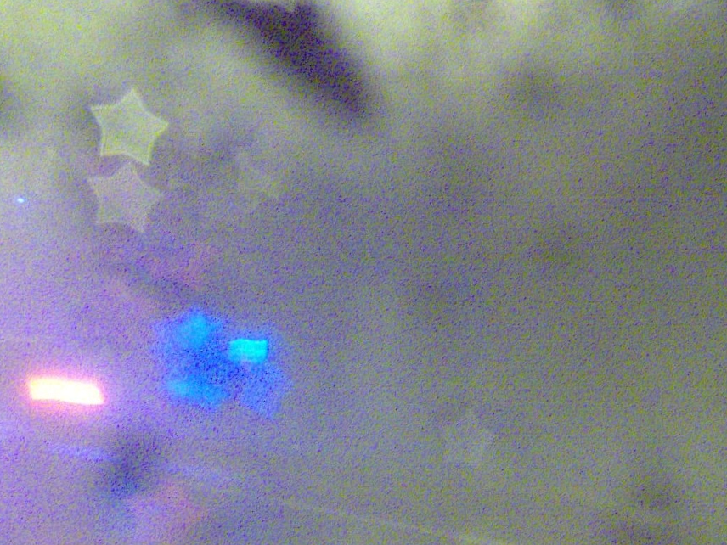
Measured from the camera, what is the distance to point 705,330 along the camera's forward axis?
6743mm

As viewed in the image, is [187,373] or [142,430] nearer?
[142,430]

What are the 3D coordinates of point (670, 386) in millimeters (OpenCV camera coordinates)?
(2629, 945, 6914)

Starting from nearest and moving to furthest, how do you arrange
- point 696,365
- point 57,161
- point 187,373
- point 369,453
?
1. point 696,365
2. point 369,453
3. point 187,373
4. point 57,161

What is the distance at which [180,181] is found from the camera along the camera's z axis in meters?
13.4

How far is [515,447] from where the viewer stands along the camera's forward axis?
8156 millimetres

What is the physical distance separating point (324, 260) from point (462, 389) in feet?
9.65

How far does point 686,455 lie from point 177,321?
9072mm

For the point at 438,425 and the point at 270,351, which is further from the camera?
the point at 270,351

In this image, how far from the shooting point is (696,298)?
6.84 m

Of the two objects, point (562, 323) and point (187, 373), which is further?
point (187, 373)

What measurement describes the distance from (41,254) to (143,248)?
4.23 meters

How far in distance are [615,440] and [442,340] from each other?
8.42ft

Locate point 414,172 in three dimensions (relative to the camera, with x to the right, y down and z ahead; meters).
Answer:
(0.59, -1.07, 9.52)

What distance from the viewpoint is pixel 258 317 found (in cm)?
1211

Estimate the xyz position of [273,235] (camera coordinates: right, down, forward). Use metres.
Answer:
(-1.15, -0.47, 11.75)

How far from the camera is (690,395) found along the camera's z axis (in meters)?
6.77

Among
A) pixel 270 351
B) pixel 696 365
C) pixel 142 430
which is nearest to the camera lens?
pixel 696 365

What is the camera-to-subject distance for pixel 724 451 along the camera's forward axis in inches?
252

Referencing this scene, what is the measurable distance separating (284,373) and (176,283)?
3.25 metres

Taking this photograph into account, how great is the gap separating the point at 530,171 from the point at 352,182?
2.87 meters

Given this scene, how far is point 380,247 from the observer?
1011cm

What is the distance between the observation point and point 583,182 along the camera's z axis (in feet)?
25.5
